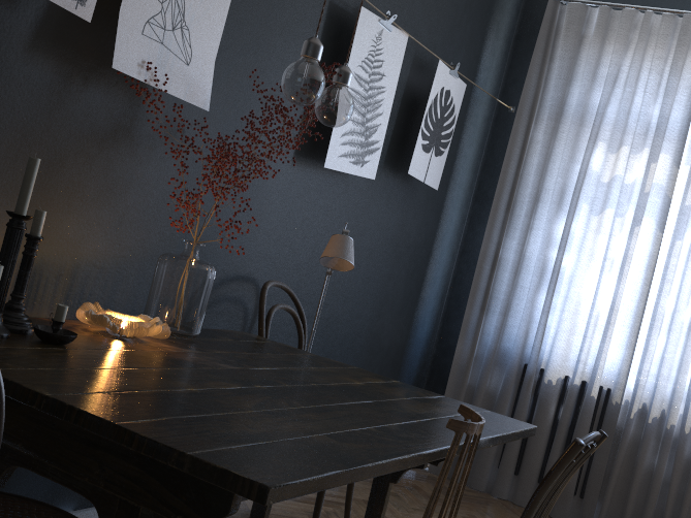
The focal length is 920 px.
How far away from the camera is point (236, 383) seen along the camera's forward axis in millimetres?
2237

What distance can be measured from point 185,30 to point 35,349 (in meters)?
1.16

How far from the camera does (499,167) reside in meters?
5.37

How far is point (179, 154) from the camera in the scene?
2767 millimetres

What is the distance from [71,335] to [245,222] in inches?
51.7

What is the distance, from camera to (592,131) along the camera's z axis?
16.3 ft

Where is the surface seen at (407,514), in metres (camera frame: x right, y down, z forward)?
(0.28, 1.17, 4.22)

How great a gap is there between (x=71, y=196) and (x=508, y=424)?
4.71ft

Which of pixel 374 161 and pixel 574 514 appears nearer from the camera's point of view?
pixel 374 161

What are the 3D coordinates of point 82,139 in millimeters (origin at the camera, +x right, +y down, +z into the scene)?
(-750, -340, 2617)

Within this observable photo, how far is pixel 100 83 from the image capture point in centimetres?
263

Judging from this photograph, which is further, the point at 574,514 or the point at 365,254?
the point at 574,514

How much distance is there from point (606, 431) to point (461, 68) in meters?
2.06

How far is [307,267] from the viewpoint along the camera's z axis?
3.91 metres

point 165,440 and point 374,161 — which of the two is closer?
point 165,440

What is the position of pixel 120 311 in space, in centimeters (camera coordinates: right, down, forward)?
(-72, 17, 293)

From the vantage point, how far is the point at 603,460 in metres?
4.75

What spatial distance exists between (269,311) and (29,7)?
1.46 m

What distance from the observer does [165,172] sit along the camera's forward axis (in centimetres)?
297

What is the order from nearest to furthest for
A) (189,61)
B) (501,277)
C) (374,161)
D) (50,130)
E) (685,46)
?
(50,130)
(189,61)
(374,161)
(685,46)
(501,277)

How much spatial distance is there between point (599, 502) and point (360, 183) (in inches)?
83.6

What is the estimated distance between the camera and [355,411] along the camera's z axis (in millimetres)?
2280

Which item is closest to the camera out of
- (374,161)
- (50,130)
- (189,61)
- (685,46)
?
(50,130)
